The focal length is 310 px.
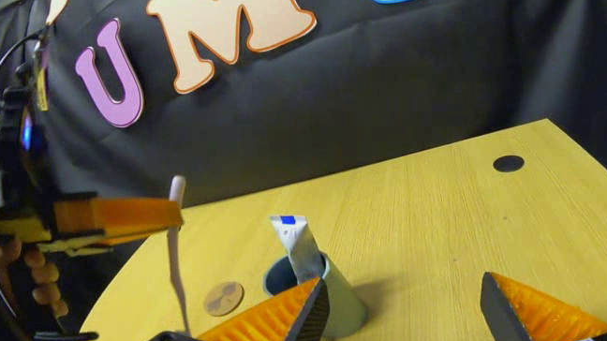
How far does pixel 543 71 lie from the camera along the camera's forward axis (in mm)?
448

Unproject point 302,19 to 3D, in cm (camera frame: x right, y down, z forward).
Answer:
(-2.5, -33.8, 53.8)

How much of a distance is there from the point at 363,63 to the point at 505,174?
1.175 ft

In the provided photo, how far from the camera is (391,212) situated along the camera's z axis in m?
0.459

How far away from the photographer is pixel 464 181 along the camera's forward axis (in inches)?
17.10

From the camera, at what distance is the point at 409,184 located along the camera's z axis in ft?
1.657

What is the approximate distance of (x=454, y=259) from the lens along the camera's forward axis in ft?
1.012

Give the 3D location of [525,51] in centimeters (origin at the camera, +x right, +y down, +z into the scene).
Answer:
(43.5, -28.3, 44.3)

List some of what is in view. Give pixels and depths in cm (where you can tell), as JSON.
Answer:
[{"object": "toothpaste tube", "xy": [296, 240], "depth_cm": 26.4}, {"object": "round brown coaster", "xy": [222, 298], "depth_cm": 44.0}, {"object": "toothbrush", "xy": [174, 261]}, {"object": "pale cup", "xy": [341, 303], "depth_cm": 26.8}, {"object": "yellow wooden table", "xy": [439, 233], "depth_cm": 36.0}]

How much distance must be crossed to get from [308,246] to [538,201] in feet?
1.000

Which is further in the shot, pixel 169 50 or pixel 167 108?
pixel 167 108

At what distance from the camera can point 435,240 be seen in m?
0.352

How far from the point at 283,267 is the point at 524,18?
2.149ft

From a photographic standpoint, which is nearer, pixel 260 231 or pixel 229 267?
pixel 229 267

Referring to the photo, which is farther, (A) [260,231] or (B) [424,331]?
(A) [260,231]

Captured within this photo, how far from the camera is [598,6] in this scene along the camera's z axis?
31.1 centimetres

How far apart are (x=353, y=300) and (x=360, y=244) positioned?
144 millimetres

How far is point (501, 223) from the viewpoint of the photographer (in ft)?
1.032
